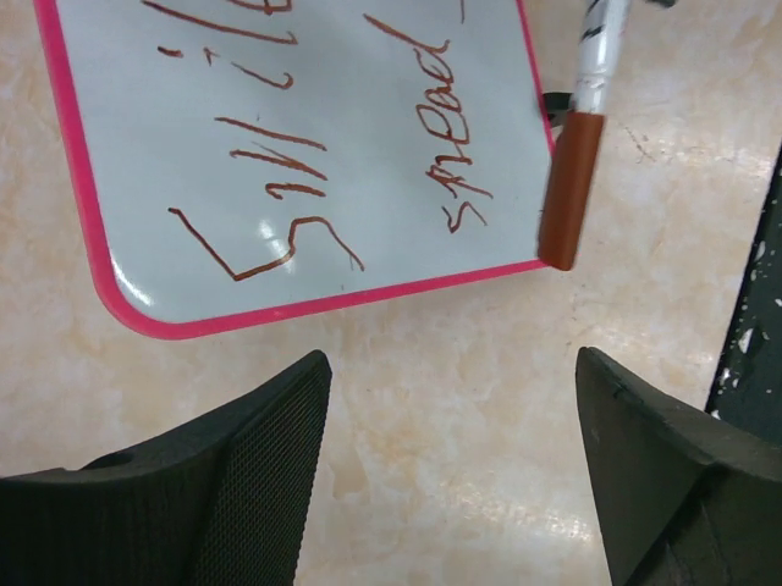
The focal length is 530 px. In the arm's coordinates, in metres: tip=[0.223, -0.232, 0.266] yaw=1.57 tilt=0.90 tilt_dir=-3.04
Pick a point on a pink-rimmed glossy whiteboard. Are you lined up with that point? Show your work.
Pink-rimmed glossy whiteboard: pixel (306, 137)
Where the gripper would land if lowered straight down: (496, 325)
Offset right in the image ≈ -0.078 m
Offset up in the image ≈ 0.092 m
Image right, in the arm's axes = (cos(yaw), sin(yaw)) = (cos(1.57), sin(1.57)) = (0.001, 1.000)
Image up, in the arm's axes = (-sin(yaw), cos(yaw)) = (-1.000, 0.001)
Move = offset right * image right + offset up * image up = -0.078 * (0.001, 1.000) + 0.092 * (-1.000, 0.001) = (-0.092, -0.078) m
Target = tip + move = (0.223, -0.232) + (-0.092, -0.078) = (0.131, -0.310) m
Distance to move = sqrt((-0.092)^2 + (-0.078)^2) = 0.121 m
Lined up (within 0.02 m)? 0.121 >= 0.02, so no
